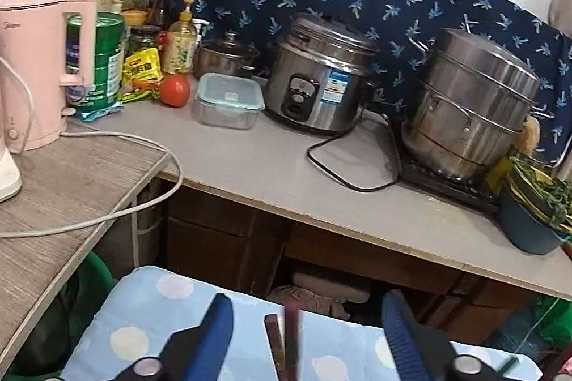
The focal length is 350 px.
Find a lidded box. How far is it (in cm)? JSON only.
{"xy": [228, 101], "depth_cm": 69.6}
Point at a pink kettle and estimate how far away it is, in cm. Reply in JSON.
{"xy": [38, 71], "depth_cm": 38.7}
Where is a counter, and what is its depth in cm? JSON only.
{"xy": [306, 201], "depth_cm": 60.5}
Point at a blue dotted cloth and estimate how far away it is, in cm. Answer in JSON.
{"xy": [135, 338], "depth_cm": 35.0}
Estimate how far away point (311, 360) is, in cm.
39.5
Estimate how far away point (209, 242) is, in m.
0.789
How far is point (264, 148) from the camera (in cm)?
71.5
